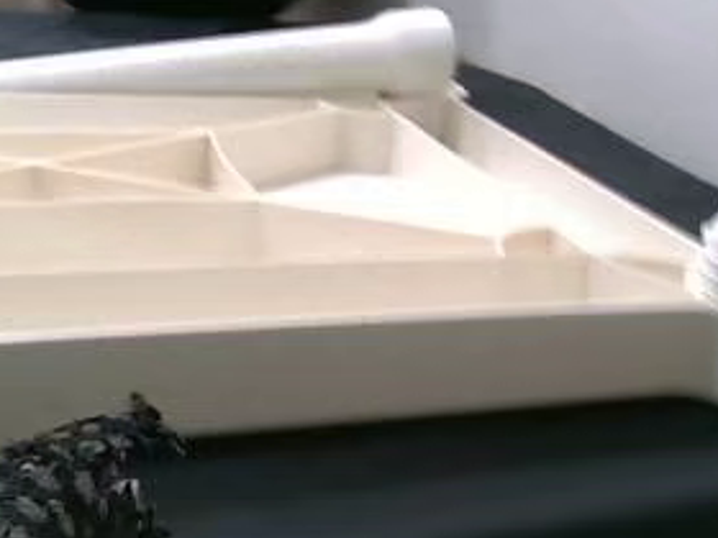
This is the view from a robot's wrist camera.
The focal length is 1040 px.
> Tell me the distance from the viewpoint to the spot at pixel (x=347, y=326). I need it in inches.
Somewhere near 12.4 in.
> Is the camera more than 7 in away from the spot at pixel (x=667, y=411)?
yes
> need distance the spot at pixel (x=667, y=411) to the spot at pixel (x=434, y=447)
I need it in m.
Approximately 0.093 m.
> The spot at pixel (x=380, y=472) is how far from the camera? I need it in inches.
11.9 in from the camera.
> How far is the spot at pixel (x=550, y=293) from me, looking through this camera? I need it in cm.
Close to 38.3 cm.
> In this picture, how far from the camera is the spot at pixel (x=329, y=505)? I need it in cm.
The depth is 28.5 cm.
